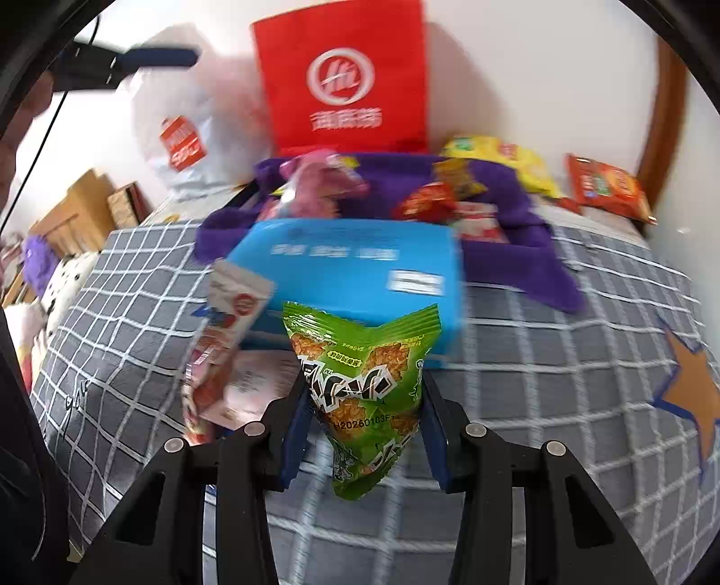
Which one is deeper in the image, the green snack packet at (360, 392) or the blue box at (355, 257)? The blue box
